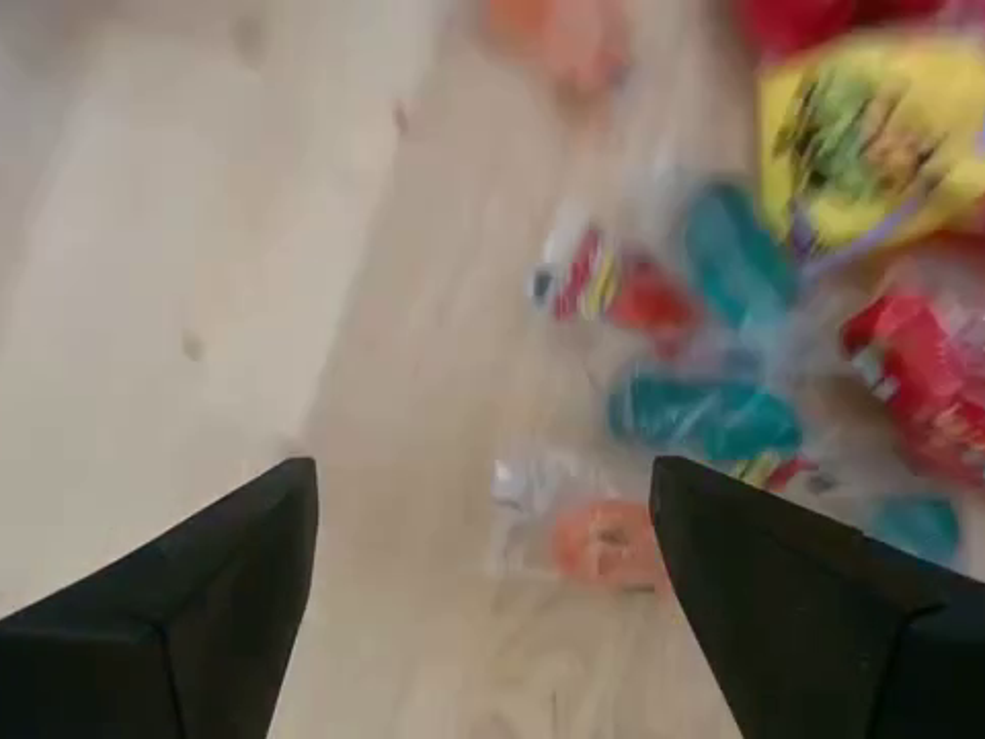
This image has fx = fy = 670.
### Give the depth of the teal sweet at x=719, y=419 relative to the camera.
16.2 cm.

### What's the grasp width for the teal sweet at x=719, y=419?
1.8 cm.

### What is the true length of the teal sweet at x=719, y=419, not its size in pixels?
4.6 cm.

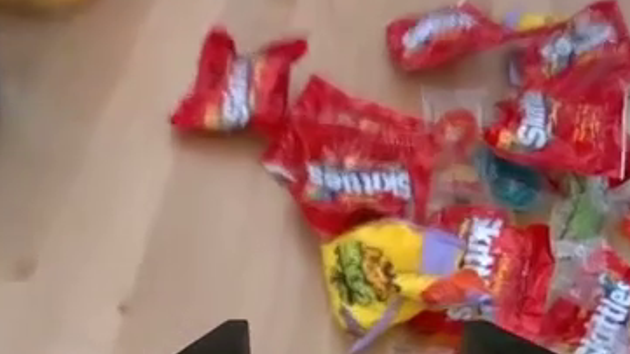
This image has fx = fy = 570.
### Give the depth of the candy at x=433, y=39 relative to the camera.
34.8 cm.

### What is the true length of the candy at x=433, y=39, not its size in pixels?
7.1 cm.

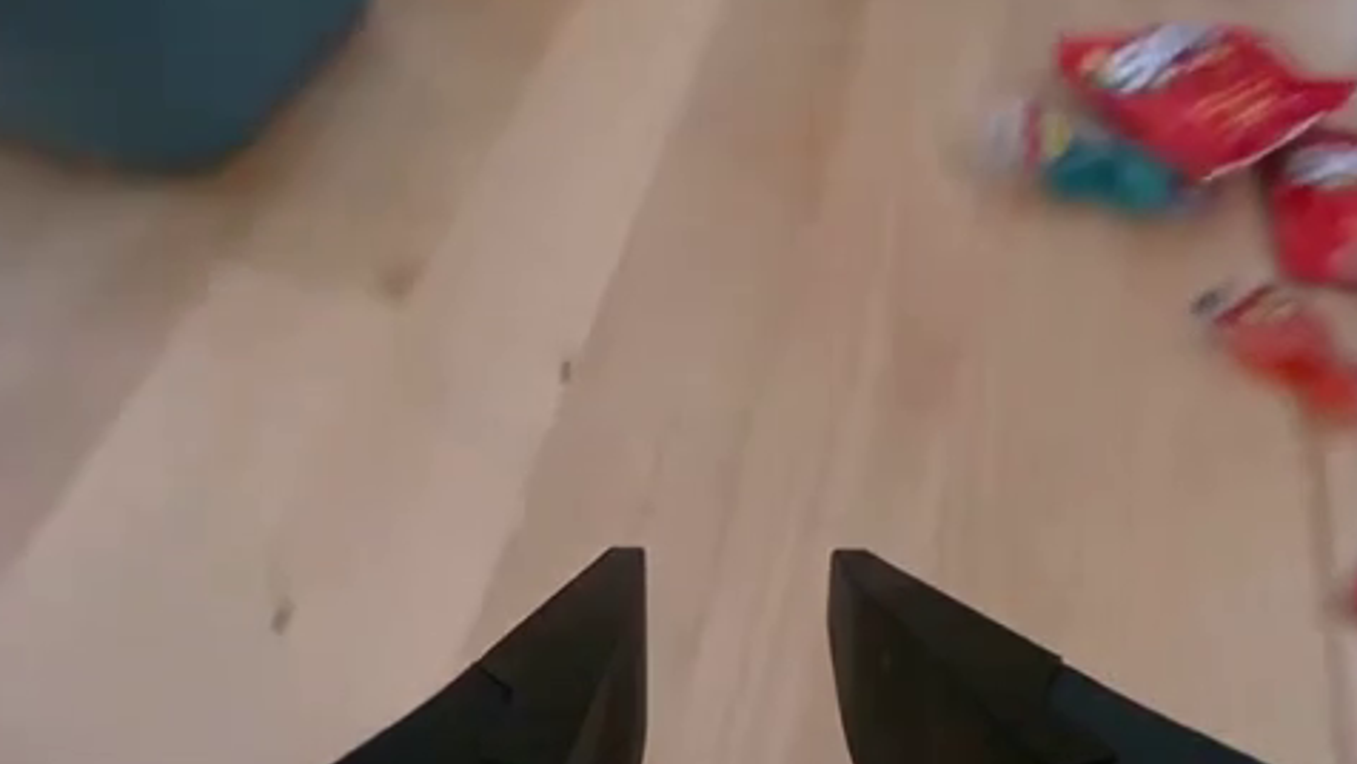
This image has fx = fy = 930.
### Give the depth of the small sweet at x=1270, y=329 relative to the camera.
26.0 cm.

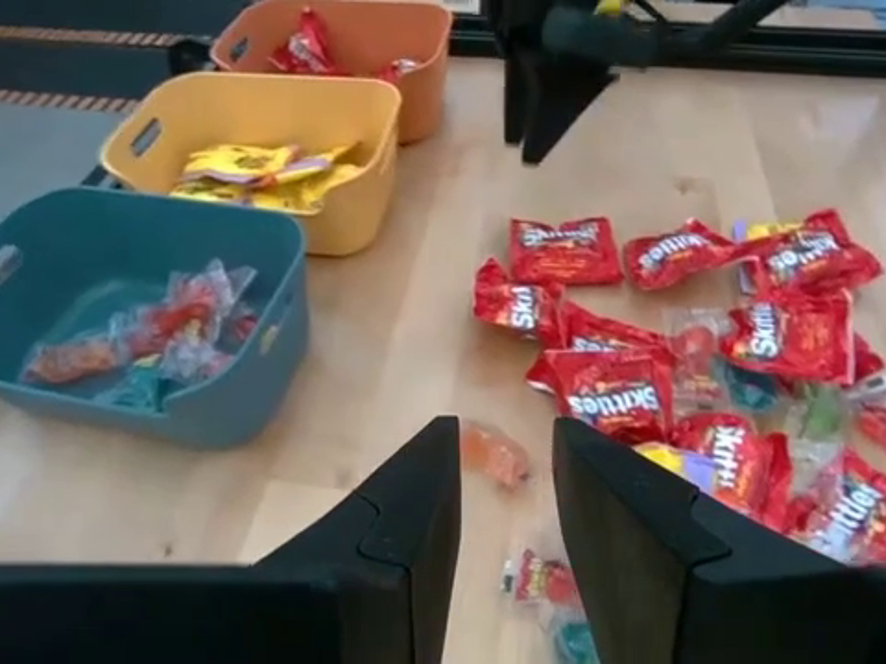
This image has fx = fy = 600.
### Give the depth of the candy at x=565, y=255 relative to the camera.
44.3 cm.

